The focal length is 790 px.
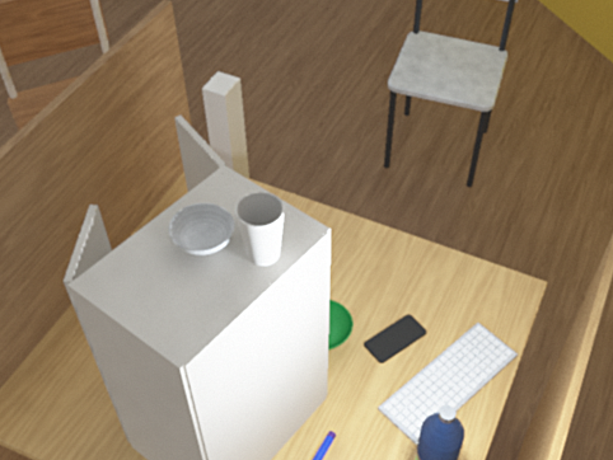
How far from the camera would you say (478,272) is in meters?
2.083

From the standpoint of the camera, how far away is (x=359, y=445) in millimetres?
1757

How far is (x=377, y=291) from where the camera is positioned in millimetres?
2045

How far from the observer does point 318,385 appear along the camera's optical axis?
1.751m

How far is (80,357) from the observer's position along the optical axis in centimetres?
192.6

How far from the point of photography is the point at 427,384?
183.9 cm

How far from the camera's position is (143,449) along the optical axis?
67.41 inches

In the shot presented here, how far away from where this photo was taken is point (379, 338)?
1938 millimetres

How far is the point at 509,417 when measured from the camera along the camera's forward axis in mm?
2688

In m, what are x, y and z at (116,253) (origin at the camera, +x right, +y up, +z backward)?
(-0.323, -0.041, -1.371)

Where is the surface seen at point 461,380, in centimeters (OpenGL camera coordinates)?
(36.9, -36.1, -184.7)

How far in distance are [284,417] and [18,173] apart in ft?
2.469

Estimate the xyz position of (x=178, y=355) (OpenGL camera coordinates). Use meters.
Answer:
(-0.197, -0.195, -1.232)

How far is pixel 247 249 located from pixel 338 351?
26.57 inches
